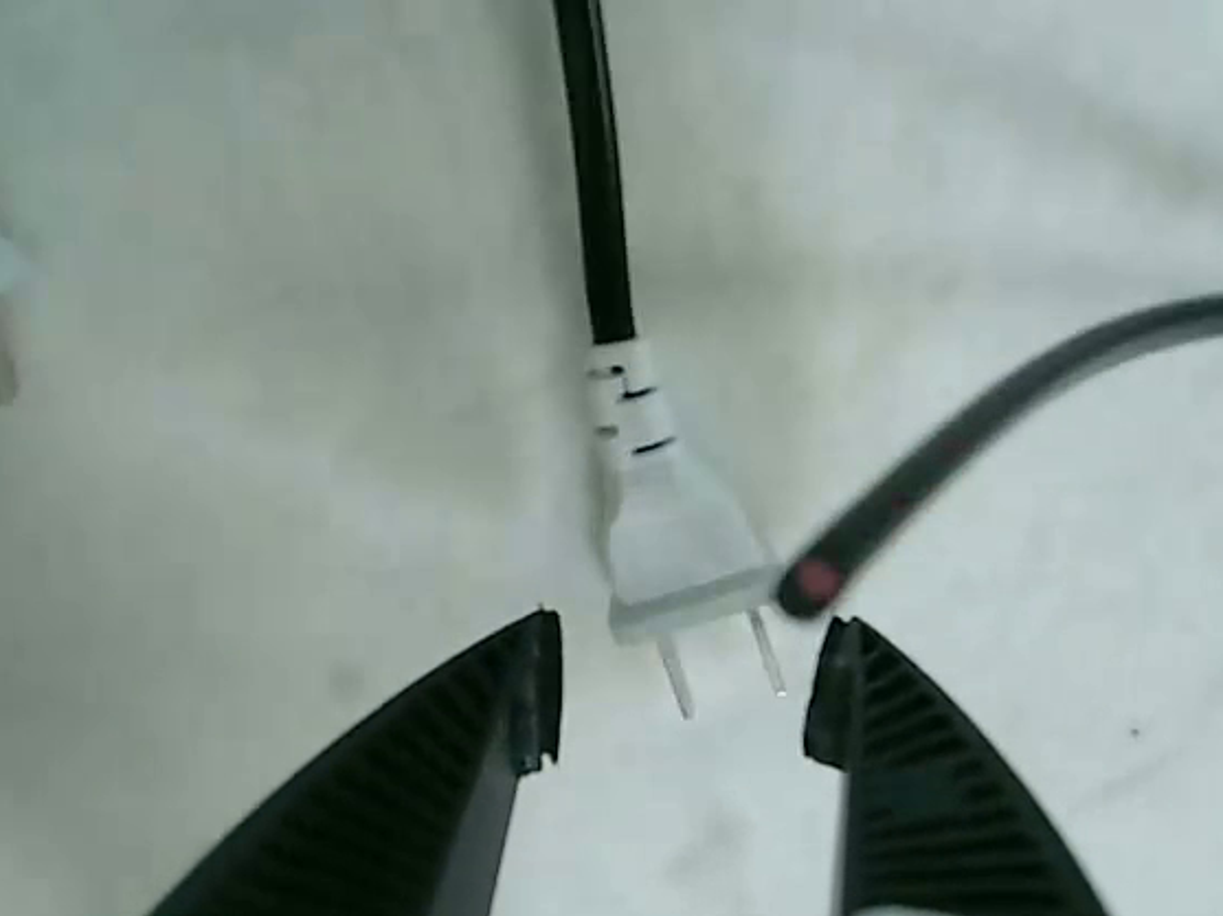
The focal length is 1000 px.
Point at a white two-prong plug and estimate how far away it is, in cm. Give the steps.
Position in the image: (686, 554)
Edges: (604, 533), (748, 521)
Apparent size = sqrt((748 - 604)**2 + (533 - 521)**2) = 144 px
True size ~ 2.1 cm
Distance = focal length * true size / apparent size = 1000 * 2.1 / 144 = 14.6 cm
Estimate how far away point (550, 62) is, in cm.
11.9
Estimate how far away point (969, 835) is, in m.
0.088
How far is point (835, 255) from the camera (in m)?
0.127
